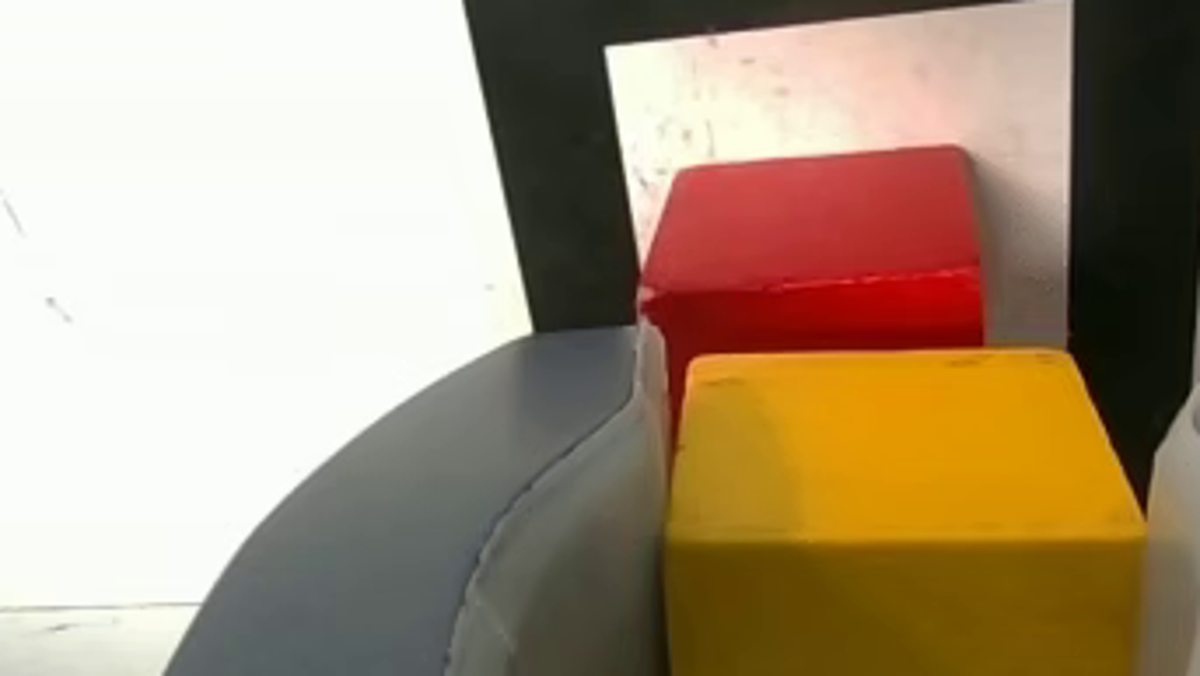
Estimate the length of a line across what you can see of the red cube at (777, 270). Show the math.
True size ≈ 4.2 cm
Edge pixels: (640, 306), (975, 220)
Apparent size = √((975 - 640)² + (306 - 220)²) = 346 px
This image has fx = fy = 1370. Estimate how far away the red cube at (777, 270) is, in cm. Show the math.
Distance from the camera = focal length × true size / apparent size = 1370 × 4.2 / 346 = 16.6 cm
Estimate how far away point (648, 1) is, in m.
0.18
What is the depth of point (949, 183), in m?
0.18
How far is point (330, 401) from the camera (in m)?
0.22
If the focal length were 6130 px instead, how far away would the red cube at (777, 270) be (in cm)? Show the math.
Distance from the camera = focal length × true size / apparent size = 6130 × 4.2 / 346 = 74.4 cm
